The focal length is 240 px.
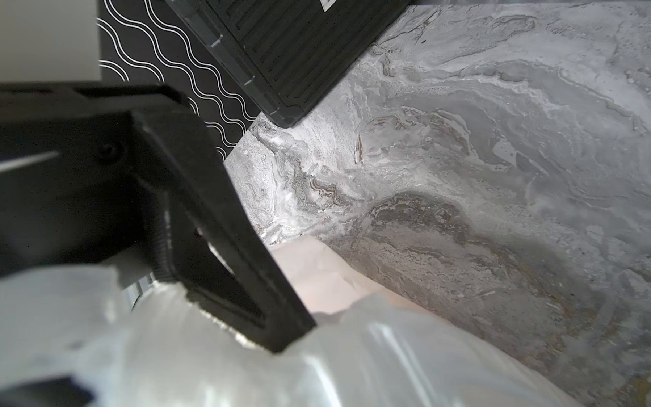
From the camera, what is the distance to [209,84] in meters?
0.518

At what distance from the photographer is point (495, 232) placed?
0.268m

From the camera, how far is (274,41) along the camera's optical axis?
0.362 metres

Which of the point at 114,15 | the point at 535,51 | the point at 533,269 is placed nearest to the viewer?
the point at 533,269

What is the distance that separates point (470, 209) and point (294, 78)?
327 millimetres

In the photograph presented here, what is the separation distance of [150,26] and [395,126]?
45.5cm

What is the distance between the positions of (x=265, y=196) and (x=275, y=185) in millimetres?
27

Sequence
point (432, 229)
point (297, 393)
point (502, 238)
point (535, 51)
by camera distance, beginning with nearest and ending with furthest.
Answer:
point (297, 393)
point (502, 238)
point (432, 229)
point (535, 51)

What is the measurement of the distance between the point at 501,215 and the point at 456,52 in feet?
0.837

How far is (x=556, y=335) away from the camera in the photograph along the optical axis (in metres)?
0.219

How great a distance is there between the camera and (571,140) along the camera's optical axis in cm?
27.2

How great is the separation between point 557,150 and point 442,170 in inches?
4.43

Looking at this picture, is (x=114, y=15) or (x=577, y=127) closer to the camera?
(x=577, y=127)

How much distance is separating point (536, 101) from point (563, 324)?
235 millimetres

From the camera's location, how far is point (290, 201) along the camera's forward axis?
0.413m

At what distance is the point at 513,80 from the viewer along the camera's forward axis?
0.327 metres

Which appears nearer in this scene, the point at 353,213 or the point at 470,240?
the point at 470,240

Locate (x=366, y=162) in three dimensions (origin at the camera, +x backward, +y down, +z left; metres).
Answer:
(-0.377, -0.059, -0.062)

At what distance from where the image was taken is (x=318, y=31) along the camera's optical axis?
392 mm

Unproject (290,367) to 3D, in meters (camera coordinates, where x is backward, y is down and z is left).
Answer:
(-0.076, 0.048, 0.011)

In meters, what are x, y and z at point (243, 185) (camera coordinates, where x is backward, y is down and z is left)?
(-0.484, -0.033, 0.166)

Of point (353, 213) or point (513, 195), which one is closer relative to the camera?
point (513, 195)

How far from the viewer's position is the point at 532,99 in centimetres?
30.7
